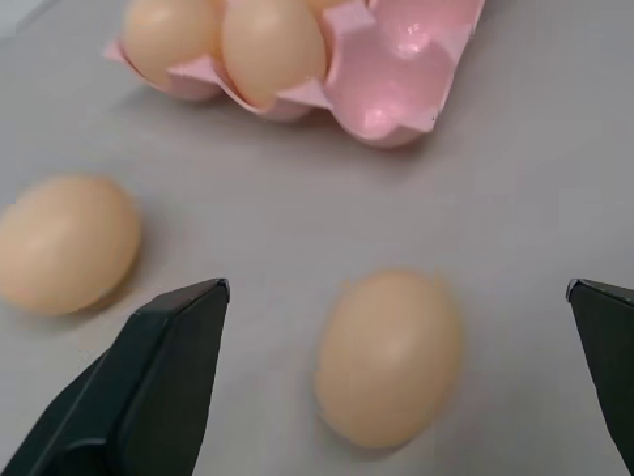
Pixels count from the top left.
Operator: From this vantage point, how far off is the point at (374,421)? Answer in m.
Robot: 0.124 meters.
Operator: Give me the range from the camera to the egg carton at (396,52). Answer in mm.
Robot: 209 millimeters.
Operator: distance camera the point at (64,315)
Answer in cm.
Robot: 17.3 centimeters.
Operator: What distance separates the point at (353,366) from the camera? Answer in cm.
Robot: 12.2 centimeters.
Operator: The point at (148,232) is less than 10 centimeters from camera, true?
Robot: No.
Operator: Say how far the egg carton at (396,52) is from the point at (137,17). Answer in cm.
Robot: 10.1 centimeters.
